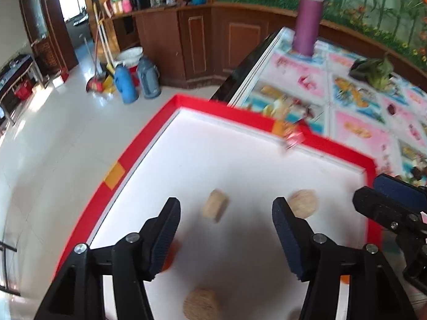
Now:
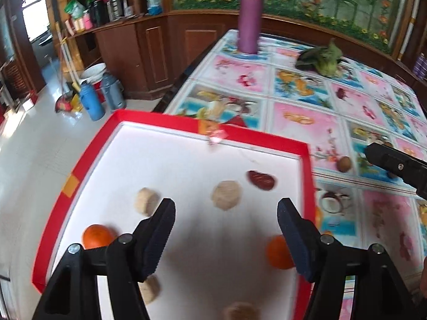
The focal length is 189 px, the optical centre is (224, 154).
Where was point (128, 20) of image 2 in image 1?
[170, 7]
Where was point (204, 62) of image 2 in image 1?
[263, 57]
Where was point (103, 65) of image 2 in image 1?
[140, 49]
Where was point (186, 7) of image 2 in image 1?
[231, 0]
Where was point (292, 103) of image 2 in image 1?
[351, 113]
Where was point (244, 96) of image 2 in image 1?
[307, 99]
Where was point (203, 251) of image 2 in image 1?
[274, 264]
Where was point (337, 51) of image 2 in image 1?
[389, 66]
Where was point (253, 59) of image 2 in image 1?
[310, 61]
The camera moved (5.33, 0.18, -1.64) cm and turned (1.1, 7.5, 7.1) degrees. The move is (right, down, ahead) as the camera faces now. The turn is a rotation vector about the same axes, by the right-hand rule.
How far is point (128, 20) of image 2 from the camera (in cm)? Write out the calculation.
In image 1: (170, 7)
Lens distortion: too large to triangulate
Estimated depth ≈ 97.2 cm
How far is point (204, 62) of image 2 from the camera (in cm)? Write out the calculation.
In image 1: (263, 57)
Lens distortion: too large to triangulate
Estimated depth ≈ 37.8 cm
